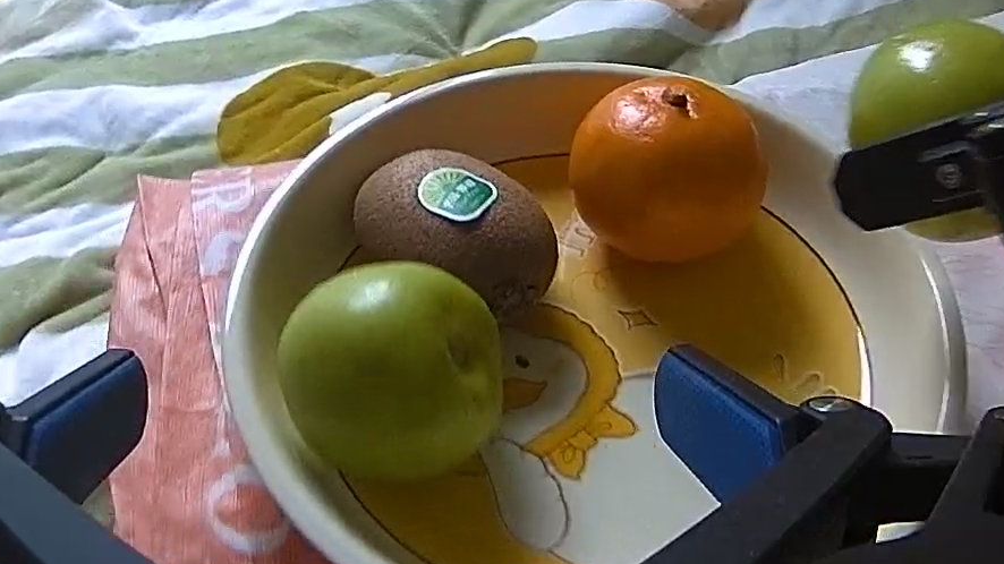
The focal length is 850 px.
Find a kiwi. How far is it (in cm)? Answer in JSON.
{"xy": [502, 250], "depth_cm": 22.3}
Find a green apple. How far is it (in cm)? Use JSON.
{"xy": [389, 352], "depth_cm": 18.1}
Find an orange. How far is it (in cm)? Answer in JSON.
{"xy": [665, 163], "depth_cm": 22.8}
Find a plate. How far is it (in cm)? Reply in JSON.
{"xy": [816, 301], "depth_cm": 23.3}
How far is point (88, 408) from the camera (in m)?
0.123
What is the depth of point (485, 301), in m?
0.221
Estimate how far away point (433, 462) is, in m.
0.183
